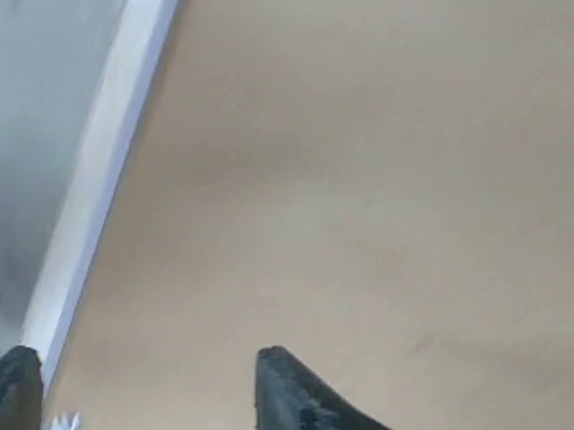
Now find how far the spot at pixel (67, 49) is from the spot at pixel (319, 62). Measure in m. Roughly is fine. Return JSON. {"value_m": 0.10}
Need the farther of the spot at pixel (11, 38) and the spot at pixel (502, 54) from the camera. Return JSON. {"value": "spot at pixel (11, 38)"}
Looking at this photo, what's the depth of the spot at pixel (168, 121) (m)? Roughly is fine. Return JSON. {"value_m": 0.27}
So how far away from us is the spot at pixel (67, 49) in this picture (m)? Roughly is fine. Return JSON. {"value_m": 0.29}
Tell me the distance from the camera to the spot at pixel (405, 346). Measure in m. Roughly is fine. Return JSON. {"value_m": 0.23}
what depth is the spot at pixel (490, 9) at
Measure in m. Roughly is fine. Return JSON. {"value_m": 0.22}
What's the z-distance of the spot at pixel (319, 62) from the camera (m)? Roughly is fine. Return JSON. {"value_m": 0.25}
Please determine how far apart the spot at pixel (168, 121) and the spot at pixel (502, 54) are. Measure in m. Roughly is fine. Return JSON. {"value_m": 0.11}
